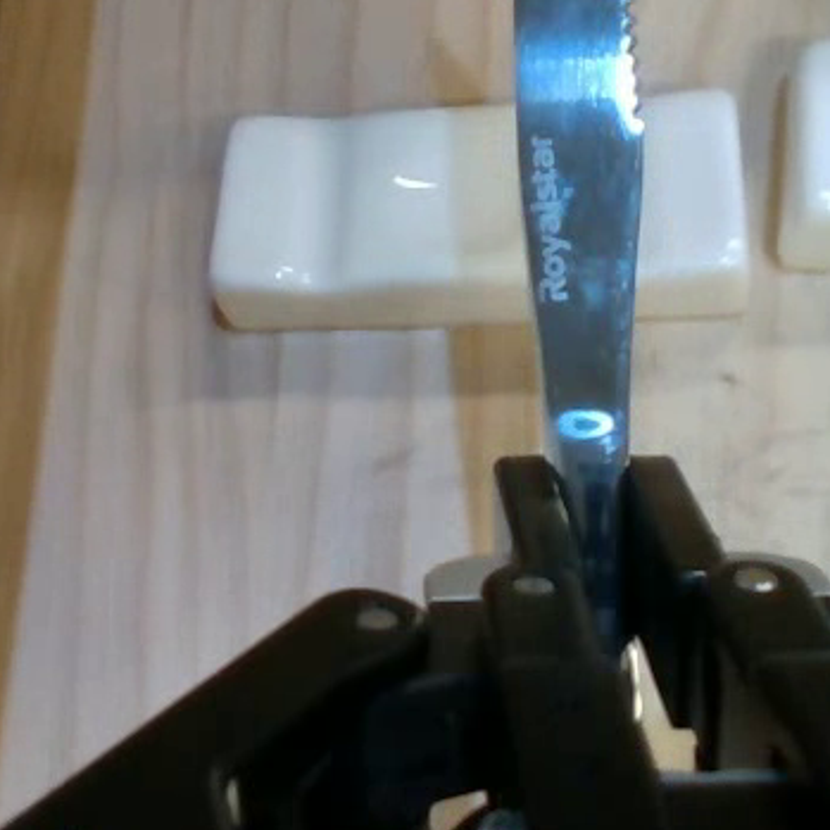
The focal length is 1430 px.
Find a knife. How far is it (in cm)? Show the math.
Position in the image: (581, 177)
Edge pixels: (518, 181), (639, 176)
Apparent span = sqrt((639 - 518)^2 + (181 - 176)^2) = 121 px
Real span ≈ 1.5 cm
Distance = focal length * real span / apparent span = 1430 * 1.5 / 121 = 17.7 cm
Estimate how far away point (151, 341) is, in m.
0.307
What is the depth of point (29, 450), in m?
0.304
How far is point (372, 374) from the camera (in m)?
0.295
